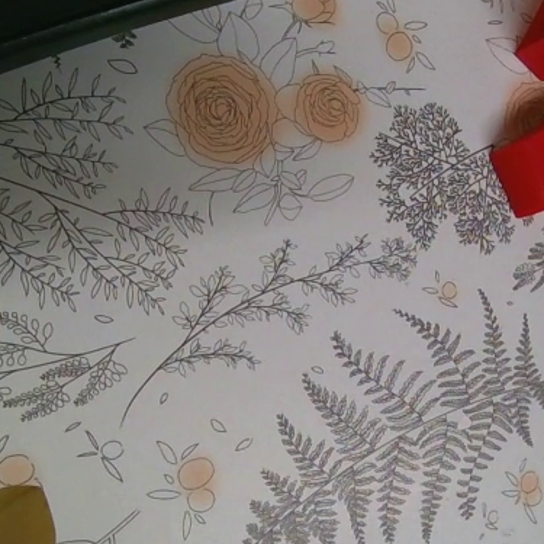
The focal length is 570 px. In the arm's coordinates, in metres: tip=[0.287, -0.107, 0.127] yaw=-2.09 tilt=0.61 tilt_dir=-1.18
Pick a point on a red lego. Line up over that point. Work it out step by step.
Red lego: at (543, 169)
Where the gripper would land: (190, 406)
Gap right in the picture ≈ 0.146 m
Gap up in the picture ≈ 0.091 m
Picture right, in the arm's axes = (cos(yaw), sin(yaw)) = (cos(-2.09), sin(-2.09)) = (-0.496, -0.868)
Picture up, in the arm's axes = (-sin(yaw), cos(yaw)) = (0.868, -0.496)
Move = gap right × picture right + gap up × picture up = 0.146 × (-0.496, -0.868) + 0.091 × (0.868, -0.496) = (0.007, -0.172) m
New position = tip + move = (0.287, -0.107) + (0.007, -0.172) = (0.294, -0.279) m
Distance to move = √(0.007² + (-0.172)²) = 0.172 m
Lined up before the move (within 0.02 m)? 0.172 ≥ 0.02, so no
